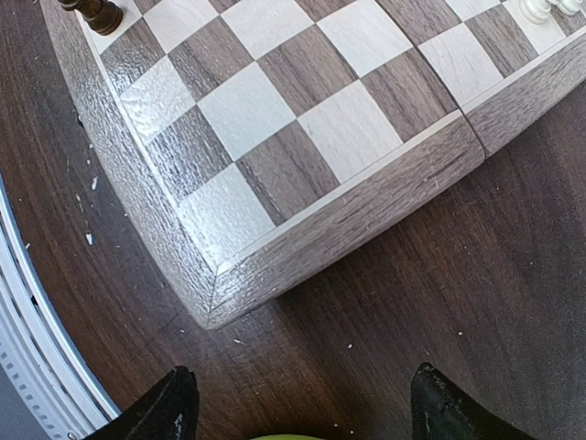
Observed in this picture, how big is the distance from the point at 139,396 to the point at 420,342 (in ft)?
0.583

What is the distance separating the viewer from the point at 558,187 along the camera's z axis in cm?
13.0

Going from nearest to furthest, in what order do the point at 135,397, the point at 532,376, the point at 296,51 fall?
the point at 296,51 → the point at 532,376 → the point at 135,397

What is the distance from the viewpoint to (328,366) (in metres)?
0.150

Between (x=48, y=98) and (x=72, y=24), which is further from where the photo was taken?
(x=48, y=98)

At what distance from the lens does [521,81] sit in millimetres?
104

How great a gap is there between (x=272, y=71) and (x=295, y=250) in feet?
0.234

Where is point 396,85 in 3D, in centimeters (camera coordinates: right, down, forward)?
(3.9, -5.2, 11.0)

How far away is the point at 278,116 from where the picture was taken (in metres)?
0.116

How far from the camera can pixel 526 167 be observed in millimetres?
132

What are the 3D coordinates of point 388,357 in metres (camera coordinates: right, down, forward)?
(0.048, 0.073, 0.147)

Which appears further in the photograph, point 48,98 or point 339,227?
point 48,98

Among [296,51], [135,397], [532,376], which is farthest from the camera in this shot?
[135,397]

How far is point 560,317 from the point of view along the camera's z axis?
13.6 cm

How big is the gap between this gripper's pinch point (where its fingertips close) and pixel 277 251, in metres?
0.051

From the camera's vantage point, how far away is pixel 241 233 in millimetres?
121

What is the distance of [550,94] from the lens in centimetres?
10.3

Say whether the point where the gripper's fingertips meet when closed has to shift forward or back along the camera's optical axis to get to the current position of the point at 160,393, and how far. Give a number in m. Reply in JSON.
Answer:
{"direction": "back", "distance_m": 0.021}

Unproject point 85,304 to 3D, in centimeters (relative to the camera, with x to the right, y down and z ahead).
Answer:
(-13.5, 5.5, 16.1)

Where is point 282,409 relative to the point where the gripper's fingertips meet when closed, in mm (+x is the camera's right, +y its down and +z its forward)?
(-10, 55, 63)

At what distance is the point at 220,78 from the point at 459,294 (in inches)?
5.95

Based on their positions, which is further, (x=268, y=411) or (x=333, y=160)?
(x=268, y=411)

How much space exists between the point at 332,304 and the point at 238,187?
2.85 inches

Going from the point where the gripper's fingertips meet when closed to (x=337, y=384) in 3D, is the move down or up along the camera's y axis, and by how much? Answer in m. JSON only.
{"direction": "down", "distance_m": 0.035}

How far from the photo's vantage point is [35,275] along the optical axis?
164 millimetres

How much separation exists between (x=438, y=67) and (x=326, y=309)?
0.396 feet

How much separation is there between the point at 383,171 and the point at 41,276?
0.224m
